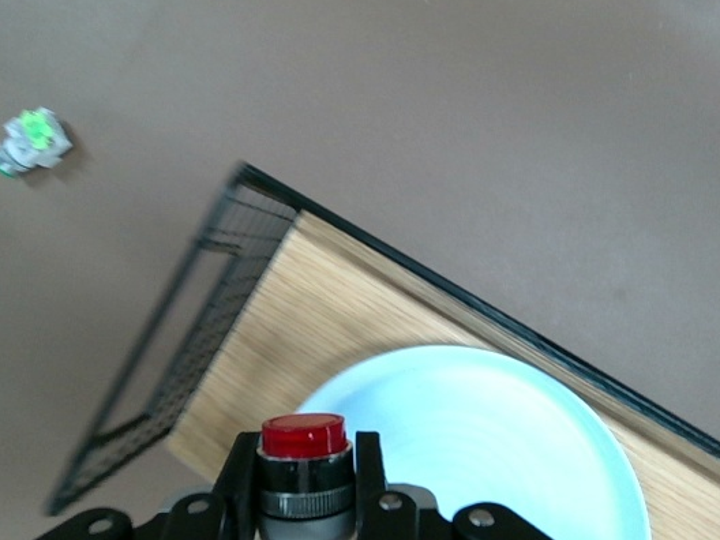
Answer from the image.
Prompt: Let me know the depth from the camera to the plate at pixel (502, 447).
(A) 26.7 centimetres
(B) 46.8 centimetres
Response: (A) 26.7 centimetres

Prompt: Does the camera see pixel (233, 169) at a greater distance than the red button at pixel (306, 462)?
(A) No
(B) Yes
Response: (B) Yes

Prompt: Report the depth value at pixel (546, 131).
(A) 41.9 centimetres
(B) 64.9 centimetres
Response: (A) 41.9 centimetres

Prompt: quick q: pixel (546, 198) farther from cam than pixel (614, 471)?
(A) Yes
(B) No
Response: (A) Yes

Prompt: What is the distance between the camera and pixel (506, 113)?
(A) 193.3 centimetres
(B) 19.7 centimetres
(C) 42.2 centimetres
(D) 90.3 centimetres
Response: (C) 42.2 centimetres

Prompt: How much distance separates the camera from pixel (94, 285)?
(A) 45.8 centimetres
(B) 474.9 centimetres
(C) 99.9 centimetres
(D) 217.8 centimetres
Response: (A) 45.8 centimetres

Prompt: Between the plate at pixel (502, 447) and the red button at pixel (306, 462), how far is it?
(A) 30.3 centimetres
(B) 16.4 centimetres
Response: (B) 16.4 centimetres

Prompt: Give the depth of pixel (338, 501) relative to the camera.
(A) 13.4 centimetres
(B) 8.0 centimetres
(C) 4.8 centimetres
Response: (A) 13.4 centimetres

